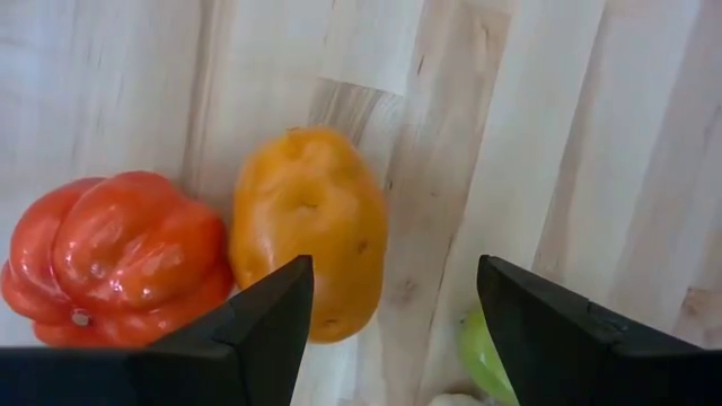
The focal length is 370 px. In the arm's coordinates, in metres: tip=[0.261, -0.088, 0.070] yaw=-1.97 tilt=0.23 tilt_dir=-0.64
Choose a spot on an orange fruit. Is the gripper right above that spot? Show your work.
Orange fruit: pixel (310, 230)
Going straight down, the gripper lands at: (384, 242)
Offset right in the image ≈ -0.028 m
Offset up in the image ≈ 0.008 m
Image right, in the arm's axes = (cos(yaw), sin(yaw)) = (cos(-1.97), sin(-1.97)) = (-0.389, -0.921)
Image up, in the arm's axes = (-sin(yaw), cos(yaw)) = (0.921, -0.389)
Move = offset right · image right + offset up · image up = -0.028 · (-0.389, -0.921) + 0.008 · (0.921, -0.389) = (0.018, 0.023) m
Target = tip + move = (0.261, -0.088) + (0.018, 0.023) = (0.279, -0.065) m
Distance to move = √(0.018² + 0.023²) = 0.029 m
Lined up (within 0.02 m)? 0.029 ≥ 0.02, so no
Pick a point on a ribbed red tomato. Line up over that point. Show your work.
Ribbed red tomato: pixel (114, 259)
Going straight down, the gripper lands at: (384, 242)
Offset right in the image ≈ -0.095 m
Offset up in the image ≈ -0.001 m
Image right, in the arm's axes = (cos(yaw), sin(yaw)) = (cos(-1.97), sin(-1.97)) = (-0.389, -0.921)
Image up, in the arm's axes = (-sin(yaw), cos(yaw)) = (0.921, -0.389)
Move = offset right · image right + offset up · image up = -0.095 · (-0.389, -0.921) + (-0.001) · (0.921, -0.389) = (0.036, 0.088) m
Target = tip + move = (0.261, -0.088) + (0.036, 0.088) = (0.297, 0.000) m
Distance to move = √(0.036² + 0.088²) = 0.095 m
Lined up to begin with (within 0.02 m)? 0.095 ≥ 0.02, so no
